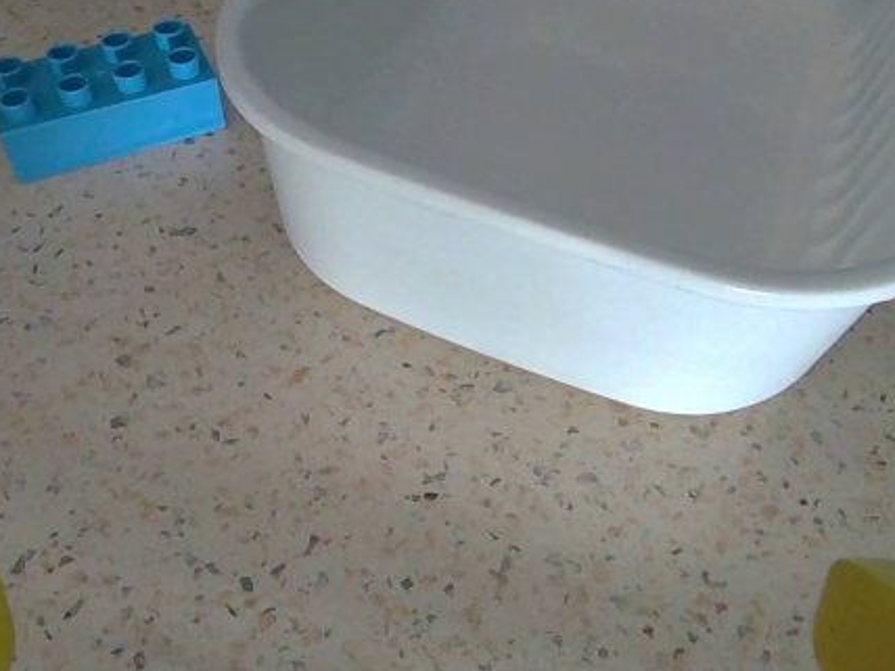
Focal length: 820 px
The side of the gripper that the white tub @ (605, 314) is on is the right.
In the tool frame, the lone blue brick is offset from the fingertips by 85 mm left, 20 mm up and 166 mm forward.
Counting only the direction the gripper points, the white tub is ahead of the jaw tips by 78 mm.
